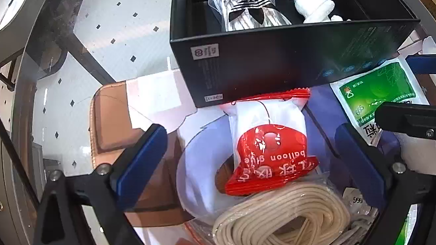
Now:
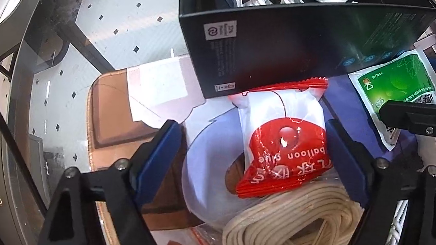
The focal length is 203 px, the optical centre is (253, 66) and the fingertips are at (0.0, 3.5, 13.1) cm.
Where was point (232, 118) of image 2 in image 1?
[222, 125]
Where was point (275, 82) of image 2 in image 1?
[261, 92]
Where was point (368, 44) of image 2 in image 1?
[345, 56]
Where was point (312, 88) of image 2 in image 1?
[295, 98]
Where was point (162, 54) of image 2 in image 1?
[158, 63]
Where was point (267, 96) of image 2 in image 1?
[253, 105]
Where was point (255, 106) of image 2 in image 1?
[243, 114]
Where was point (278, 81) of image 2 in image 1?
[264, 91]
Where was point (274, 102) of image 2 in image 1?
[259, 111]
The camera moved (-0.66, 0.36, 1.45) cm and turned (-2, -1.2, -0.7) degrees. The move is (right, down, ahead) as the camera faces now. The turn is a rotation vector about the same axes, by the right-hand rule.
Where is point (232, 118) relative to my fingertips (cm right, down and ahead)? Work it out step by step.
Match in image 1: (222, 125)
Lens distortion: small
Corrected for the turn = (222, 125) rotated by (2, 1.2, 0.7) degrees = (226, 117)
Shift in x = 226 − 232 = -6 px, too small to triangulate
Depth by eye ≈ 12.8 cm
Right of the camera = (x − centre x) × depth / focal length = (232 − 253) × 12.8 / 203 = -1.3 cm
Down from the camera = (y − centre y) × depth / focal length = (118 − 66) × 12.8 / 203 = 3.3 cm
From the fingertips = (right, down, depth) − fingertips = (-1.3, 3.3, 12.8) − (0.0, 3.5, 13.1) = (-1.3, -0.2, -0.3) cm
Is that point where the fingertips would close? yes
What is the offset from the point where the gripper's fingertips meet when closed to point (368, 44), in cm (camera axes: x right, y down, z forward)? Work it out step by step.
Match in image 1: (345, 56)
Lens distortion: too large to triangulate
Depth by eye ≈ 11.7 cm
Right of the camera ≈ 7.5 cm
Down from the camera ≈ -1.4 cm
From the fingertips = (right, down, depth) − fingertips = (7.5, -1.4, 11.7) − (0.0, 3.5, 13.1) = (7.5, -4.9, -1.4) cm
Is that point where the fingertips would close? no
